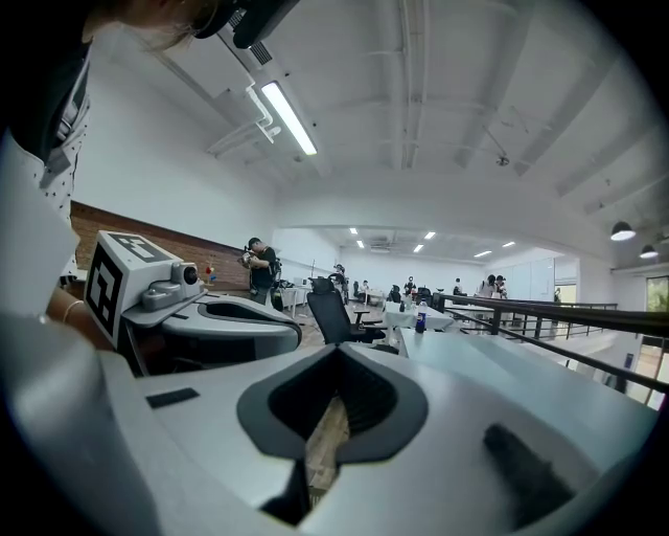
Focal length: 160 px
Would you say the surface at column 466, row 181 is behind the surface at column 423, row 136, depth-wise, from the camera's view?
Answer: Yes
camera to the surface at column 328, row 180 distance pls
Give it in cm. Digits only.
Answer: 317
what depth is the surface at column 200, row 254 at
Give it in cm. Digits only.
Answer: 200
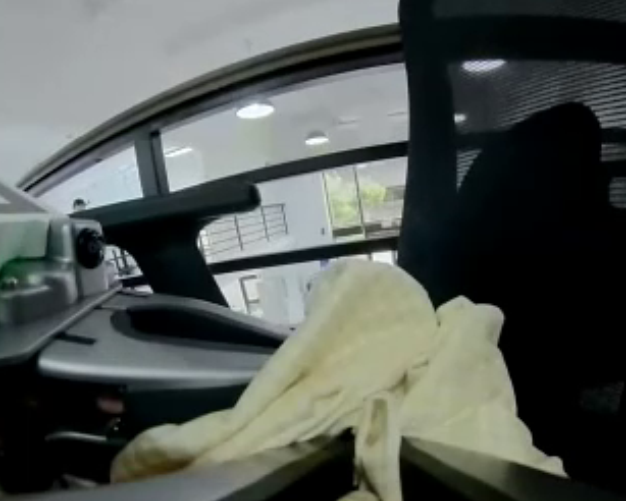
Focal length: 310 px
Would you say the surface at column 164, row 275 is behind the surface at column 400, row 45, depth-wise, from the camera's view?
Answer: No
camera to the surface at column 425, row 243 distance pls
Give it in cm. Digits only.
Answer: 30
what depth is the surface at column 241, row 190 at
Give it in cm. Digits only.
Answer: 29
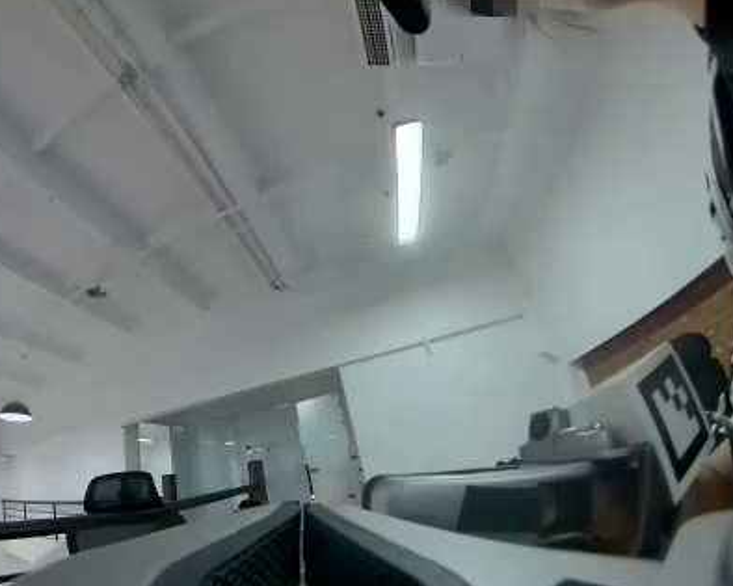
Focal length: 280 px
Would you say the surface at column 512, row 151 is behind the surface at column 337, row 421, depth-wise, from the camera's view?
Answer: No
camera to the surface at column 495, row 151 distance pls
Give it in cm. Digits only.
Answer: 273
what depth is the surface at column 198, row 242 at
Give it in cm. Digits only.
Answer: 289
